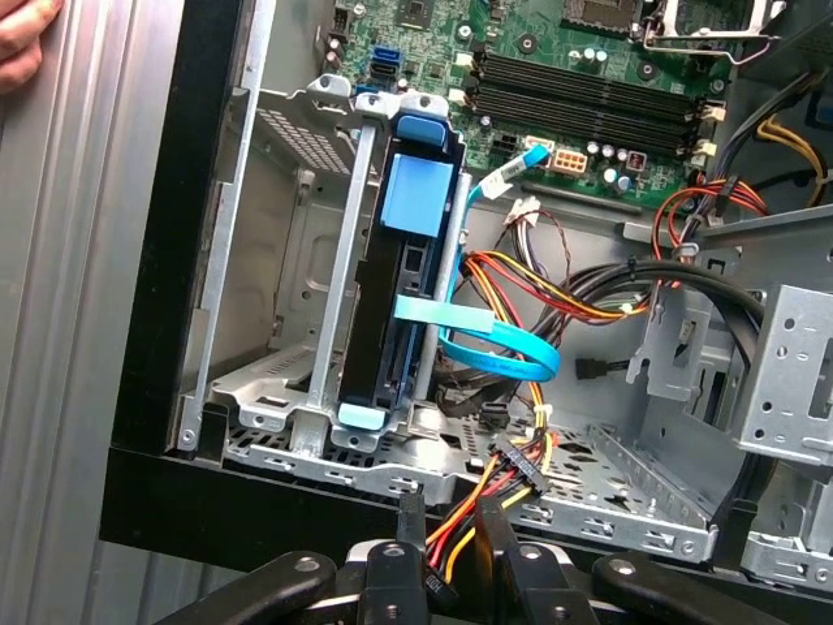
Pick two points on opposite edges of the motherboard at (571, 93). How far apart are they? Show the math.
Actual size ≈ 23.1 cm
Edges: (326, 53), (718, 117)
Size in pixels = √((718 − 326)² + (117 − 53)²) = 397 px
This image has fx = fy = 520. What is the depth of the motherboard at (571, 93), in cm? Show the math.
Depth = focal length × actual size / size in pixels = 520 × 23.1 / 397 = 30.3 cm
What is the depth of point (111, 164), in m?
0.344
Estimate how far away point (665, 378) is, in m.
0.282
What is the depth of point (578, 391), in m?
0.342
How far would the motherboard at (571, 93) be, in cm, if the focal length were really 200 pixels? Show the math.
Depth = focal length × actual size / size in pixels = 200 × 23.1 / 397 = 11.6 cm
